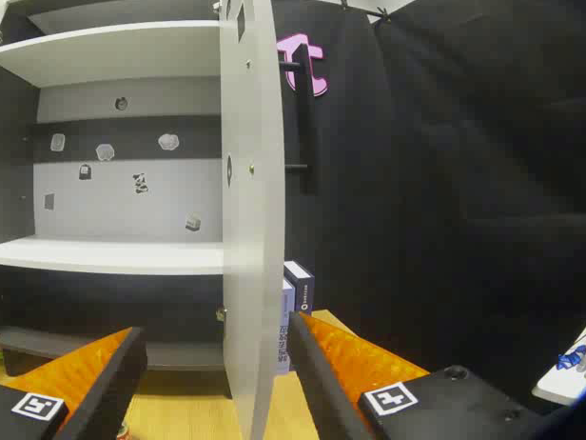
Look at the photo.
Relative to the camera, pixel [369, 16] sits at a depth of 0.974 m.
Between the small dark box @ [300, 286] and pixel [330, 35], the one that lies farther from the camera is pixel [330, 35].
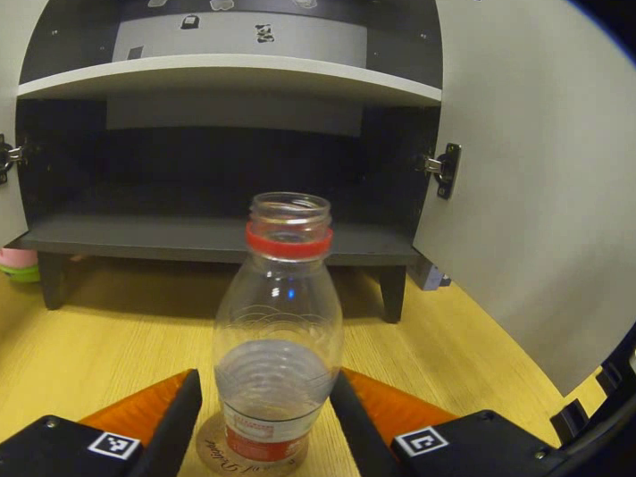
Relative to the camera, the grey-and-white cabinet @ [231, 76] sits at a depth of 0.222 m.
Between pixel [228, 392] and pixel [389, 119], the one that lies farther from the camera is pixel [389, 119].
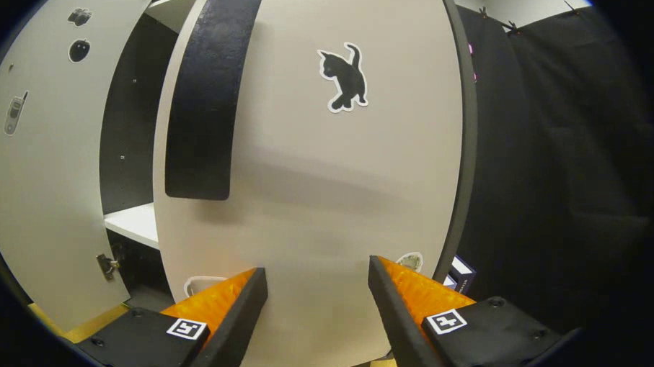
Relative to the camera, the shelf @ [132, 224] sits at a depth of 0.237 m.
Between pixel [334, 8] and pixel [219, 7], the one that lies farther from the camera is pixel [334, 8].
